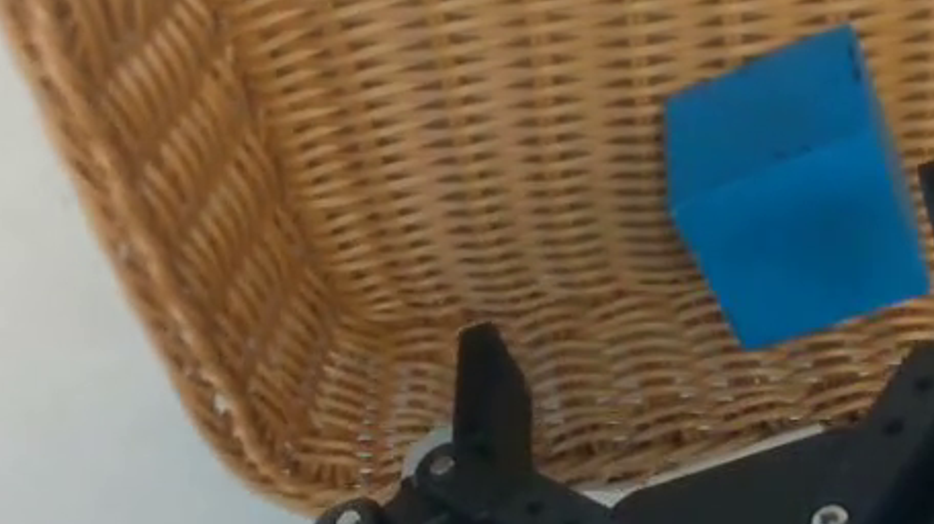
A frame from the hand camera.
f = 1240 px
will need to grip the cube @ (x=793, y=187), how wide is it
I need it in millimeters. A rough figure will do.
roughly 53 mm
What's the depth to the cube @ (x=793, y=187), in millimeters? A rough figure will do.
roughly 288 mm
